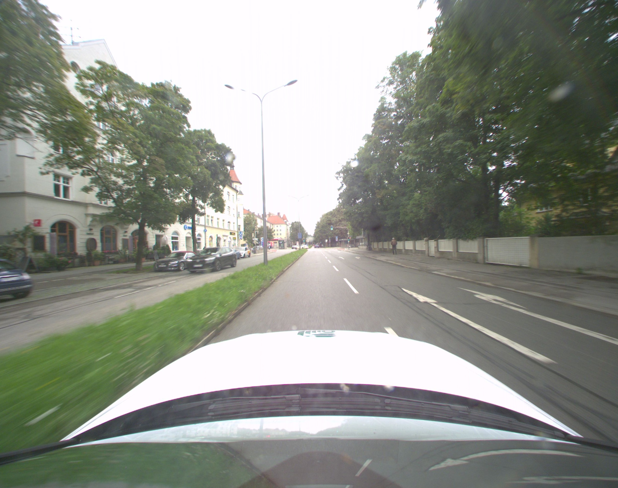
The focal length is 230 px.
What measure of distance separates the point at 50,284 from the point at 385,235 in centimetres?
3187

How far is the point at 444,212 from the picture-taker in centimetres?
1667

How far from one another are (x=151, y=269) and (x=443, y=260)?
21.7 metres

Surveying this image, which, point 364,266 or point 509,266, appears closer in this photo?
point 509,266

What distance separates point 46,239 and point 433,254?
3040 centimetres

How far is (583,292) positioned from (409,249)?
1930 centimetres

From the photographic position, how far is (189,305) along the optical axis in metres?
4.27

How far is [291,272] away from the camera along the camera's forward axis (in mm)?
12597

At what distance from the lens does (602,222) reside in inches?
372

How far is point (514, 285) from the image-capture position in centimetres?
786

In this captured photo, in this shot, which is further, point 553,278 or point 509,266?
point 509,266

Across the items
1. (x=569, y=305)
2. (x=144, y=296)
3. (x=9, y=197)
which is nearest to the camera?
(x=569, y=305)

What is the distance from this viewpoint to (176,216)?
1590cm

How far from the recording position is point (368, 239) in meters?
43.0

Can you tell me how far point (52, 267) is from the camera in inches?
623

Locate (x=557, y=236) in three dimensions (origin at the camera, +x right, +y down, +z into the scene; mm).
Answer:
(10320, -251, 9781)

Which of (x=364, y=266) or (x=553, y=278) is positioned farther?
(x=364, y=266)

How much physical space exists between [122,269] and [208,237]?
83.7 feet

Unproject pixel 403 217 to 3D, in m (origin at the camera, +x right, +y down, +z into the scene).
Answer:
(8.79, -2.42, 22.57)

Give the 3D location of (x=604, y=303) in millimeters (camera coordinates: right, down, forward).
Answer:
(6825, 1420, 5423)

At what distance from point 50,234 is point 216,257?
481 inches

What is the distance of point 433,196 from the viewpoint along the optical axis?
16.6 meters

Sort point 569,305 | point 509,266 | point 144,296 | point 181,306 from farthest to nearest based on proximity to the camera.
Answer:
1. point 509,266
2. point 144,296
3. point 569,305
4. point 181,306
